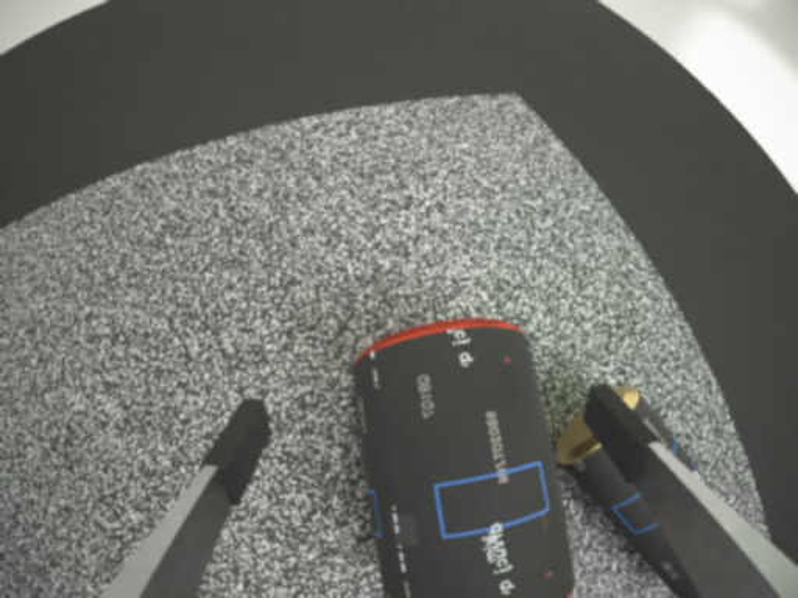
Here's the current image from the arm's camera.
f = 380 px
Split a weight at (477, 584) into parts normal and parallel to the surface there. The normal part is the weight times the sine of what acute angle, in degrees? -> 72°
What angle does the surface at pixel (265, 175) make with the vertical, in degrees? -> 90°
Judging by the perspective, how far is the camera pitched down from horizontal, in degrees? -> 62°
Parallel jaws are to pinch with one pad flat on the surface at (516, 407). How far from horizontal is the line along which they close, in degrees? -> 70°
